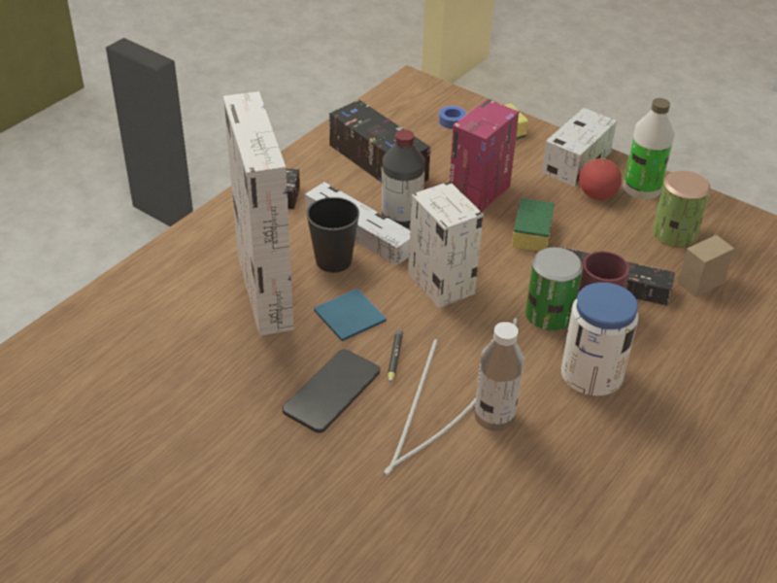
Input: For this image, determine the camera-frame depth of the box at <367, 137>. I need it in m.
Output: 1.88 m
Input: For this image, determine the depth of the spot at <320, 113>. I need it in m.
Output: 3.77 m
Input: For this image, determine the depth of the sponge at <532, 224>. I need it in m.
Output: 1.76 m
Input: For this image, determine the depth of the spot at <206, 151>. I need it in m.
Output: 3.58 m
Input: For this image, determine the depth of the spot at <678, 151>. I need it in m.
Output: 3.65 m
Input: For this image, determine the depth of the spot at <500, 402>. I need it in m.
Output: 1.45 m
